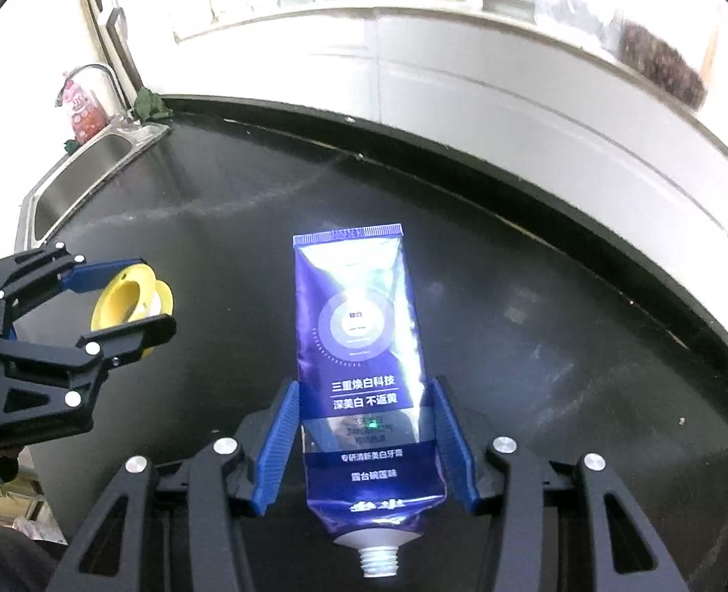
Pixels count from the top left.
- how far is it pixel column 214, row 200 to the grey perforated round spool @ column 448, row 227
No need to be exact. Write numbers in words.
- Not visible.
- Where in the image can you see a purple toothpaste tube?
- column 359, row 342
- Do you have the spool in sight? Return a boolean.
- True
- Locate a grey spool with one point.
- Not in view.
